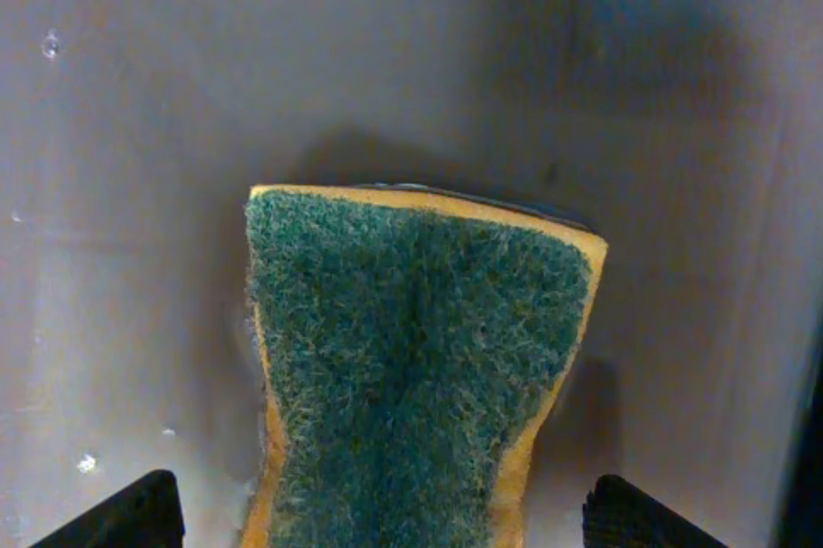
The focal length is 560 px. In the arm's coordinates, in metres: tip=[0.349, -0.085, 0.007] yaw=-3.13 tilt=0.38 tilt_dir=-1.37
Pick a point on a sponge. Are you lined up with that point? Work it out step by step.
Sponge: at (414, 375)
Where the gripper would land: (379, 503)
Error right in the image ~ 0.006 m
Error up in the image ~ 0.025 m
Image right, in the arm's axes = (cos(yaw), sin(yaw)) = (cos(-3.13), sin(-3.13)) = (-1.000, -0.012)
Image up, in the arm's axes = (-sin(yaw), cos(yaw)) = (0.012, -1.000)
Move = error right * image right + error up * image up = 0.006 * (-1.000, -0.012) + 0.025 * (0.012, -1.000) = (-0.006, -0.025) m
Target = tip + move = (0.349, -0.085) + (-0.006, -0.025) = (0.343, -0.110) m
Length of the move = sqrt((-0.006)**2 + (-0.025)**2) = 0.026 m
Lined up (within 0.02 m)? 0.026 >= 0.02, so no
